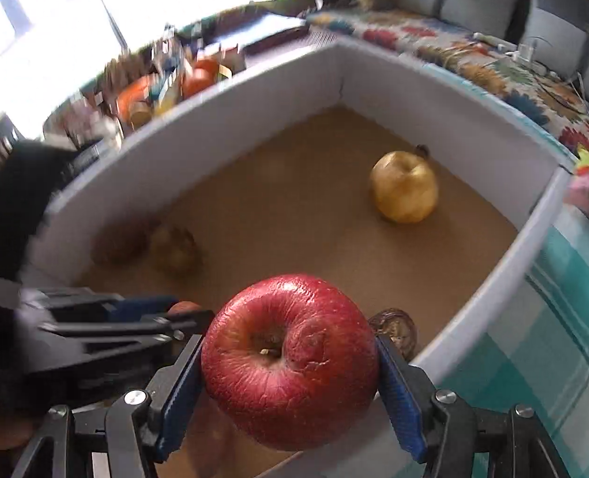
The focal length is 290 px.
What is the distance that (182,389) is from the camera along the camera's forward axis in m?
0.079

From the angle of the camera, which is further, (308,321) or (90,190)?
(90,190)

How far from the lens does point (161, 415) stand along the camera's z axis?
6.3cm

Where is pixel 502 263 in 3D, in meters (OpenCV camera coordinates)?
(0.116, 0.011, 0.130)

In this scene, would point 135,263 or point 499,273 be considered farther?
point 135,263

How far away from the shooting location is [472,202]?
0.859 ft

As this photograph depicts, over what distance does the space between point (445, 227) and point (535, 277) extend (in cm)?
11.1

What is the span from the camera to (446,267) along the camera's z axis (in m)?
0.231

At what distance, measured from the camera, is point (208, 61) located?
1.749 ft

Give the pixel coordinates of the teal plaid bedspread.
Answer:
(566, 364)

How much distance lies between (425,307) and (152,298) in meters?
0.216

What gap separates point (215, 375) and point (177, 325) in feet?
0.248

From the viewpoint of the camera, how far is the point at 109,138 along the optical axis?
0.528m

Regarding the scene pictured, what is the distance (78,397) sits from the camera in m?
0.070

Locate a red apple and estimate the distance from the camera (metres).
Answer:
[289,359], 0.089 metres

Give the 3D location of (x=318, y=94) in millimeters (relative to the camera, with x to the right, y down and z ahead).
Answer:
(31, -190, 345)

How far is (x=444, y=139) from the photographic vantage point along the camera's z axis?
10.43 inches

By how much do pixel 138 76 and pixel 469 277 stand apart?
1.124 metres

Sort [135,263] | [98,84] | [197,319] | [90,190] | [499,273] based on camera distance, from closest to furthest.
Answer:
[499,273] → [197,319] → [90,190] → [135,263] → [98,84]

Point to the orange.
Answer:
(186, 306)
